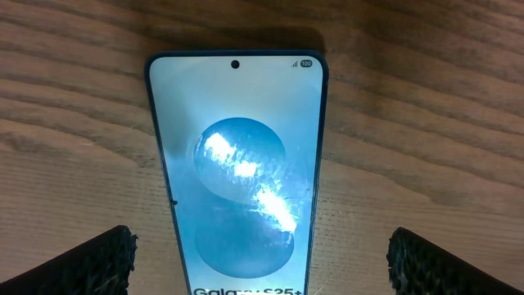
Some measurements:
The hand-frame displacement from the fingertips to the phone at (237, 101) is 0.010 m to the left, 0.040 m up and 0.040 m forward.
